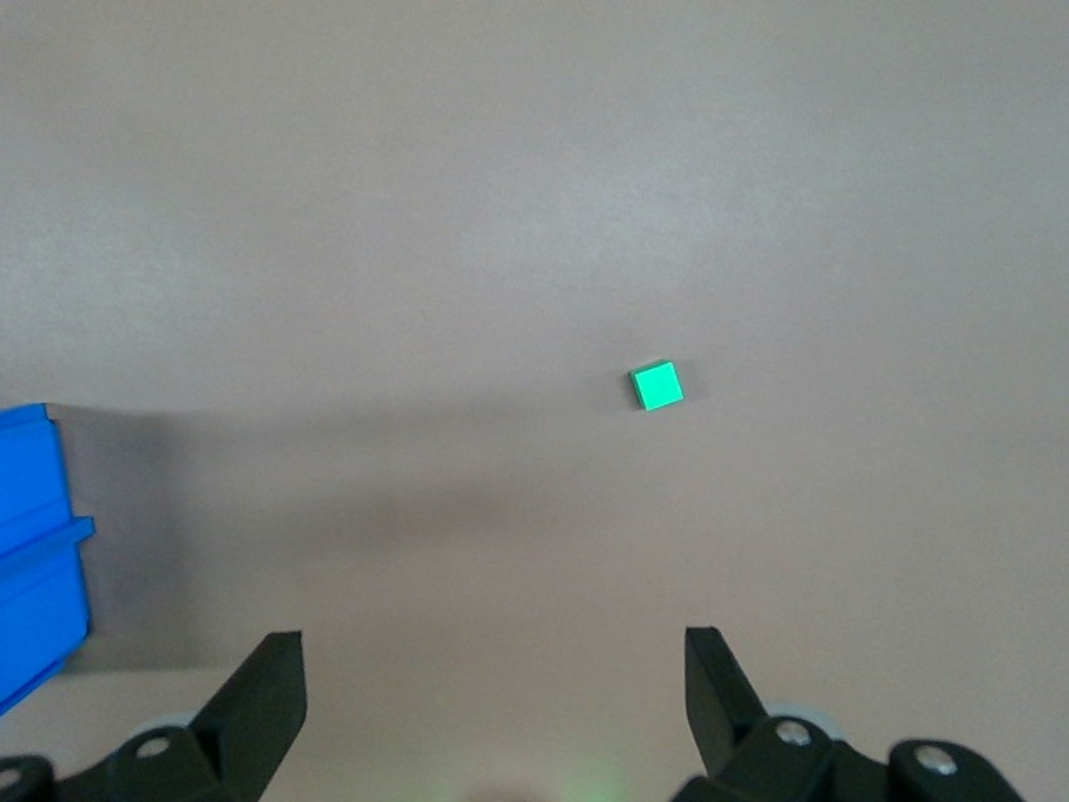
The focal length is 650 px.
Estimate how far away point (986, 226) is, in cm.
59.3
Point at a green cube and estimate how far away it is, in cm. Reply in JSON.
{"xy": [655, 383], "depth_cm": 58.3}
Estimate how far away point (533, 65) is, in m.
0.569
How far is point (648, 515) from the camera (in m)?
0.638
